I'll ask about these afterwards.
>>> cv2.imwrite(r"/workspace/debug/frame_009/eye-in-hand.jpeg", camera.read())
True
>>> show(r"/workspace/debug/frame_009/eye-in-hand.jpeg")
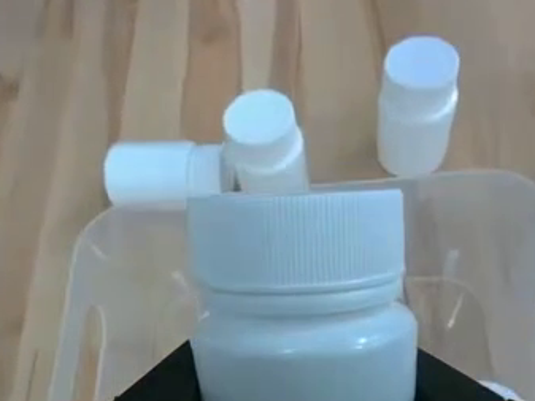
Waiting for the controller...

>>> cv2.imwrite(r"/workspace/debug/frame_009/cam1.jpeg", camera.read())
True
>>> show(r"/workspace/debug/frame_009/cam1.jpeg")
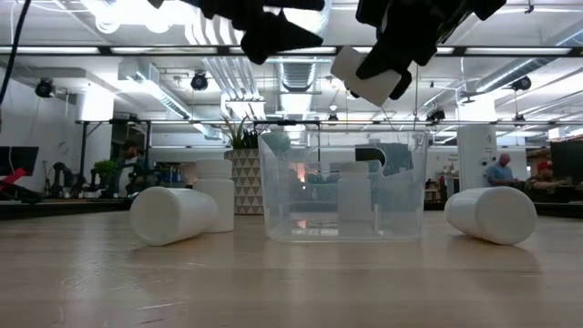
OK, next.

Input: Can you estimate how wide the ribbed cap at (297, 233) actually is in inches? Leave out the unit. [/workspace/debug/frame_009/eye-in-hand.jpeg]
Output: 0.5
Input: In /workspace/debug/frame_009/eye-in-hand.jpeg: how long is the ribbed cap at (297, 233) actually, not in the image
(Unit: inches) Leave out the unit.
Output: 1.2
